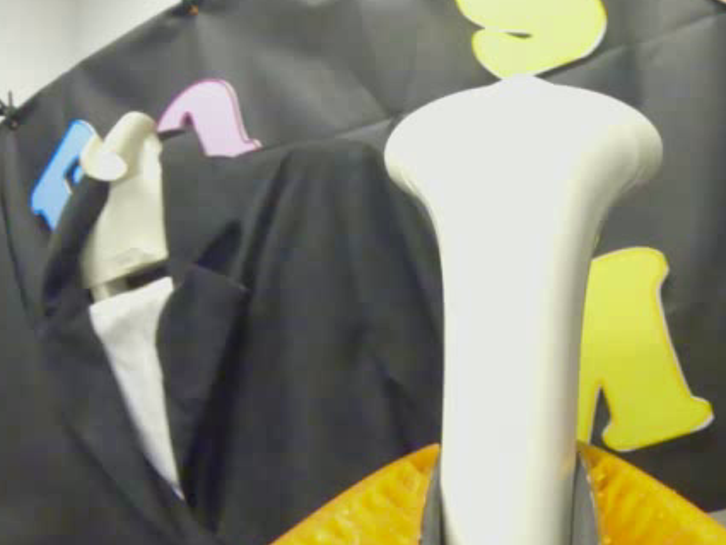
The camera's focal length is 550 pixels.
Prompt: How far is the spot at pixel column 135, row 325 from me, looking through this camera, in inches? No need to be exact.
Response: 15 in.

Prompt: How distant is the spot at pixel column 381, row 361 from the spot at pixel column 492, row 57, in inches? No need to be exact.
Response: 22 in.

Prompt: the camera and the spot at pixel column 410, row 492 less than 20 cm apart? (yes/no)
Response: Yes.

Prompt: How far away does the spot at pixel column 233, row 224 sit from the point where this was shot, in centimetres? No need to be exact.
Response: 36 cm.

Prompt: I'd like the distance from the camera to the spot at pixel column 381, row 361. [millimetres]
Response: 322 mm.

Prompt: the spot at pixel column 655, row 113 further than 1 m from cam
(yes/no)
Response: No.

